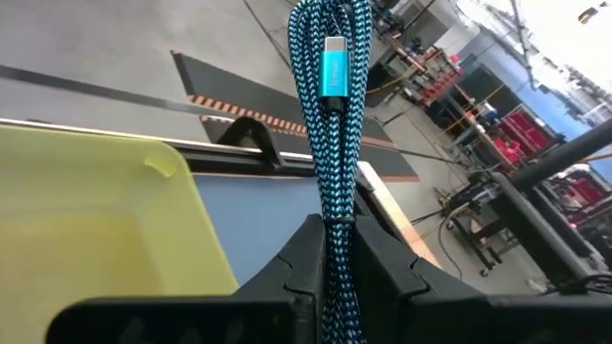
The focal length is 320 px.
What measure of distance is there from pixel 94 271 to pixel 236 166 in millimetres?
175

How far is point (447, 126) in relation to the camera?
5.30 meters

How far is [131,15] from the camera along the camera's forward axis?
210.6 cm

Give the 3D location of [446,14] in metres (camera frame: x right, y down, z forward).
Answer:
(2.025, -2.269, 4.585)

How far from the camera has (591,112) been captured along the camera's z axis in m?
4.16

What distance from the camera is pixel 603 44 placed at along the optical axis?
391.2cm

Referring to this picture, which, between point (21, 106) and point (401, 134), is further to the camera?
point (401, 134)

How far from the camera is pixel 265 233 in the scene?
0.33 meters

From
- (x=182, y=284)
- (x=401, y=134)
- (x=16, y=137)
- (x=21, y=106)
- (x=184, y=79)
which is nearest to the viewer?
(x=16, y=137)

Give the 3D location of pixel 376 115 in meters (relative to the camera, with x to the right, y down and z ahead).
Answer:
(0.922, -0.739, 4.231)

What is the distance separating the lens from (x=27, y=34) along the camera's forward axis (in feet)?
4.81

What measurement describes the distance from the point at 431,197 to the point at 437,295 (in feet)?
12.47

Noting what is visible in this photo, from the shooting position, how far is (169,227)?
0.22 metres

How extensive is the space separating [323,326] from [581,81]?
218.24 inches

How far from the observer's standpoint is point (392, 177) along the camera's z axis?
3213mm

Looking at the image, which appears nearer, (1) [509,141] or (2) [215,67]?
(2) [215,67]

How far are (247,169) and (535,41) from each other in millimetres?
5300

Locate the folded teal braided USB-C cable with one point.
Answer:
(330, 120)
